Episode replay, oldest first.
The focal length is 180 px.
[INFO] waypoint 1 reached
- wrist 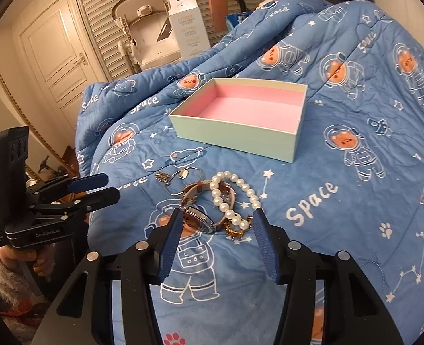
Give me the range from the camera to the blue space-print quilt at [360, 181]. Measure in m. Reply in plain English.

The range from the camera to the blue space-print quilt at [360, 181] is 0.162 metres.

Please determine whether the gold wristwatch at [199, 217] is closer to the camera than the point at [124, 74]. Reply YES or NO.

YES

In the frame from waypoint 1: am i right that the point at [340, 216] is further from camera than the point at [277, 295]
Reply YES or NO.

YES

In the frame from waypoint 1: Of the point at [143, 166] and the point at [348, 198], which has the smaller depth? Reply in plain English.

Of the point at [143, 166] and the point at [348, 198], the camera is closer to the point at [348, 198].

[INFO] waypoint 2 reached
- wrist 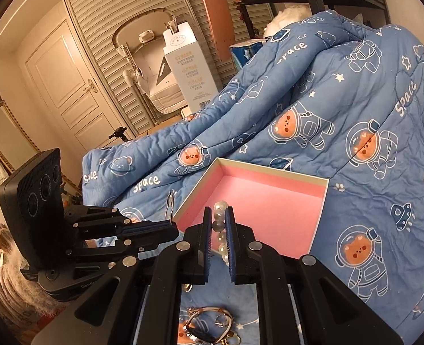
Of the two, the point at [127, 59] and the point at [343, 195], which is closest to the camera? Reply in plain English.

Of the two, the point at [127, 59] and the point at [343, 195], the one nearest the camera is the point at [343, 195].

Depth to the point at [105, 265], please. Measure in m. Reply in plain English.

As far as I can tell, the point at [105, 265] is 0.105 metres from the camera.

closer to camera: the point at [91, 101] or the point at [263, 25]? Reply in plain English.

Comparing the point at [91, 101] and the point at [263, 25], the smaller distance from the camera belongs to the point at [263, 25].

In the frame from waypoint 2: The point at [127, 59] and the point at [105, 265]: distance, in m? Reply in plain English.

A straight line from the point at [127, 59] to the point at [105, 265] would be 1.334 metres long.

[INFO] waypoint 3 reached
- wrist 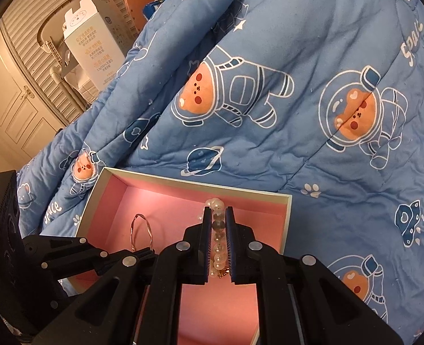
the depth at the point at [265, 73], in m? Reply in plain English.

From the viewpoint of this photo, the point at [265, 73] is 0.112 metres away.

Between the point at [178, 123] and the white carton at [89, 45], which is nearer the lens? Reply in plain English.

Between the white carton at [89, 45] and the point at [178, 123], the lens is nearest to the point at [178, 123].

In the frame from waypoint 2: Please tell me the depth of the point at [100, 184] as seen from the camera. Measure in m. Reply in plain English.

In camera coordinates, the point at [100, 184] has a depth of 0.345 metres.

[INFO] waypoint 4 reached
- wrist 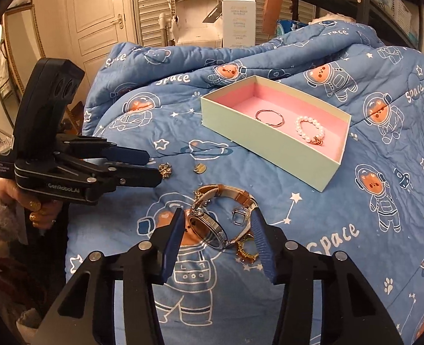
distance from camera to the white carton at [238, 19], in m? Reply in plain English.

In this image, the depth of the white carton at [238, 19] is roughly 0.422 metres.

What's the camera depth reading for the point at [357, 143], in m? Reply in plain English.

The range from the camera to the point at [357, 143] is 0.235 metres.

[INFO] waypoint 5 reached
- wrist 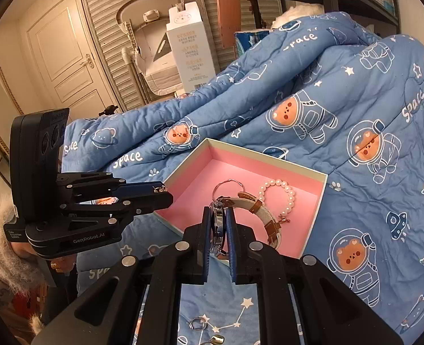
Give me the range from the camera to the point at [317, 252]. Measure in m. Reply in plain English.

The point at [317, 252] appears at a camera distance of 0.174 metres.

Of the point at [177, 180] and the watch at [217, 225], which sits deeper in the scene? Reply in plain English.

Of the two, the point at [177, 180] and the watch at [217, 225], the farther is the point at [177, 180].

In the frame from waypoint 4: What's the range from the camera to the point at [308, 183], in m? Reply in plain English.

Relative to the camera, the point at [308, 183] sits at a depth of 0.186 metres.

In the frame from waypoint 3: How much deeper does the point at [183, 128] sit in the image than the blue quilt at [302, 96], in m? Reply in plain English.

The point at [183, 128] is farther from the camera than the blue quilt at [302, 96] by 0.053 metres.

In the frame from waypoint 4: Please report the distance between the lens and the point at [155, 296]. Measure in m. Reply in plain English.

The z-distance from the camera to the point at [155, 296] is 0.110 metres.

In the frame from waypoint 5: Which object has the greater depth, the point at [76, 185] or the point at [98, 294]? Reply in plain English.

Depth comparison of the point at [76, 185] and the point at [98, 294]: the farther is the point at [76, 185].

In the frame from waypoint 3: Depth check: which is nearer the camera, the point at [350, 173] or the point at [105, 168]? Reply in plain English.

Of the two, the point at [350, 173] and the point at [105, 168], the one nearest the camera is the point at [350, 173].

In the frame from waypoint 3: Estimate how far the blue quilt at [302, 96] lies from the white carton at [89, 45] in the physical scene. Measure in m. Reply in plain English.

Measured in 3D, the distance from the white carton at [89, 45] to the blue quilt at [302, 96] is 0.468 metres.

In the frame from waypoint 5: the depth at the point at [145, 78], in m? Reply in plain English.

The distance between the lens and the point at [145, 78] is 0.982 metres.

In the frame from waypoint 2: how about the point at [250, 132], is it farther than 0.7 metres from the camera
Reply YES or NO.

NO

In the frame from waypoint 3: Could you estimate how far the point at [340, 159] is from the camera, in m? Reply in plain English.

In camera coordinates, the point at [340, 159] has a depth of 0.132 metres.

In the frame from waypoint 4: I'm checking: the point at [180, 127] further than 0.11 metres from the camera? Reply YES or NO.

YES

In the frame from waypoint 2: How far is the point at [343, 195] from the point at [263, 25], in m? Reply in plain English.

Straight-line distance, the point at [343, 195] to the point at [263, 25]: 1.704 metres.

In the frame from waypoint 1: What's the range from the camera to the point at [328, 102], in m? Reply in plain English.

Looking through the camera, the point at [328, 102] is about 0.272 metres away.

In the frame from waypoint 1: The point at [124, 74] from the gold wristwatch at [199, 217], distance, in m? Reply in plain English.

Going straight from the point at [124, 74] to the gold wristwatch at [199, 217] covers 1.502 metres.

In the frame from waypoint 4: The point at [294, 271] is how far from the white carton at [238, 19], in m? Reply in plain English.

The distance from the white carton at [238, 19] to the point at [294, 271] is 0.669 metres.

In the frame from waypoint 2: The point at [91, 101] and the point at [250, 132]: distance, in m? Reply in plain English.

The point at [91, 101] and the point at [250, 132] are 2.125 metres apart.

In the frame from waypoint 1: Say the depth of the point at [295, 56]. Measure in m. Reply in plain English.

The point at [295, 56] sits 0.268 metres from the camera.

